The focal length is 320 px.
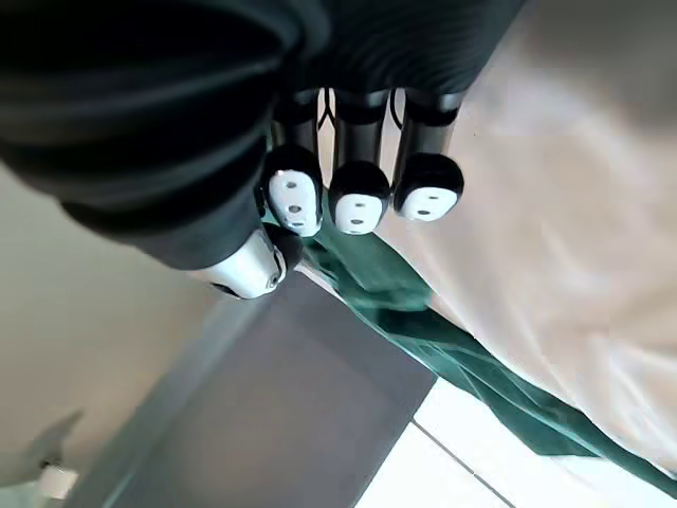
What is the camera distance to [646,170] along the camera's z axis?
0.141 meters

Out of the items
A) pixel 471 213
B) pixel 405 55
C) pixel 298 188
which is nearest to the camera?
pixel 405 55

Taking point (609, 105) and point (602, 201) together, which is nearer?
point (609, 105)

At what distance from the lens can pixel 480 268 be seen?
0.252 metres

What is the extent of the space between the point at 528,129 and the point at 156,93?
6.87 inches

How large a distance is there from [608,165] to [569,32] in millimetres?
63

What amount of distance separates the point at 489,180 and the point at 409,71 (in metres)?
0.154

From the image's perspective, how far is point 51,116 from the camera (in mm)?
42

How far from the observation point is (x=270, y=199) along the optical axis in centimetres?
11.3

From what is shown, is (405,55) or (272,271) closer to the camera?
(405,55)

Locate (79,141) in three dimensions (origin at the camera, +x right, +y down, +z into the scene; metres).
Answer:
(-0.036, -0.018, 0.045)

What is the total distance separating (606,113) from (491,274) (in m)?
0.135

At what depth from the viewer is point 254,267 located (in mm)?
104

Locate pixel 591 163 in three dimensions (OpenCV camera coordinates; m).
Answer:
(0.127, -0.050, 0.154)

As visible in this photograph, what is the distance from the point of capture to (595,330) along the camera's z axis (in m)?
0.224

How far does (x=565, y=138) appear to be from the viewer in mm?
153

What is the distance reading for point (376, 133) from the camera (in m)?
0.100

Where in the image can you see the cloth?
(423, 318)
